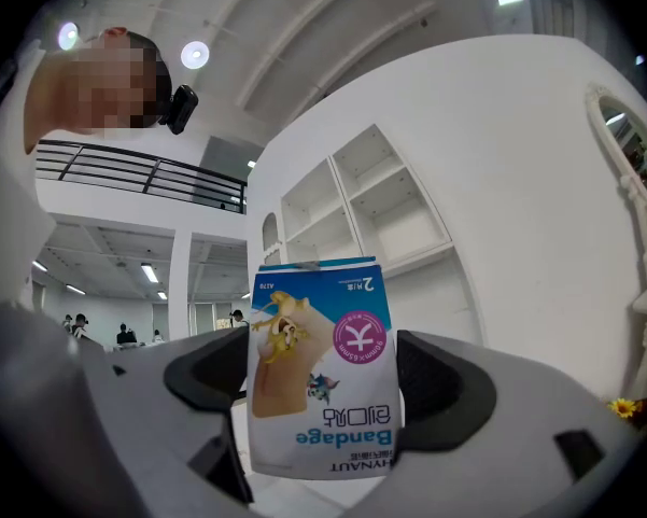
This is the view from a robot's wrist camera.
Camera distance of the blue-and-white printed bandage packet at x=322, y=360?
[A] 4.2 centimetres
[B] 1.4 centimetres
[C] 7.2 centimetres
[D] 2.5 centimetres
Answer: [C] 7.2 centimetres
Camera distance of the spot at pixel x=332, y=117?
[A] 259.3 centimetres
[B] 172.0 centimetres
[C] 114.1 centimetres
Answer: [C] 114.1 centimetres
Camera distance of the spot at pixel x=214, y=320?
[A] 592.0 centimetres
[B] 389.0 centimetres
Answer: [A] 592.0 centimetres
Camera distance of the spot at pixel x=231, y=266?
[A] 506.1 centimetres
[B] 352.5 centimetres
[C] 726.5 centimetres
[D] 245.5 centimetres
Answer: [B] 352.5 centimetres
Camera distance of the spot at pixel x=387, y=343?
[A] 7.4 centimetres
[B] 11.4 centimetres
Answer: [A] 7.4 centimetres
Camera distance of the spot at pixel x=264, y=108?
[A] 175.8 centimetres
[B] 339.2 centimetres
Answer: [B] 339.2 centimetres
